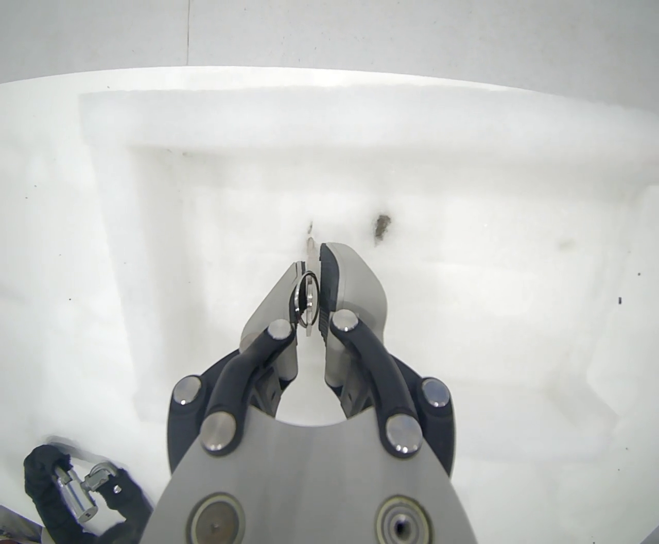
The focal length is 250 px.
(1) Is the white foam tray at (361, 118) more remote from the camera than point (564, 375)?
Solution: no
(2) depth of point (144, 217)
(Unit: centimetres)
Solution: about 15.4 cm
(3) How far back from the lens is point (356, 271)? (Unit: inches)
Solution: about 3.7 in
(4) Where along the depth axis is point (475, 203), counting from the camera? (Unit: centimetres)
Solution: about 12.7 cm
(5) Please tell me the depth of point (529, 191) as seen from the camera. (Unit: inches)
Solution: about 4.9 in
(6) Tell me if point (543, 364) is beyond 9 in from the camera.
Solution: no
